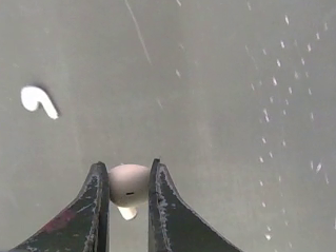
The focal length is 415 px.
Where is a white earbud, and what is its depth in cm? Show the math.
Location: (39, 101)
Endpoints: (20, 94), (55, 106)
Size in the image = sqrt((55 - 20)**2 + (106 - 94)**2) = 37 px
Physical size ~ 2.9 cm
Distance from the camera = focal length * physical size / size in the image = 415 * 2.9 / 37 = 32.5 cm
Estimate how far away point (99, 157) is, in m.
0.31
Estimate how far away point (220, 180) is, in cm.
28.1
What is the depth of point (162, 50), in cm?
28.6
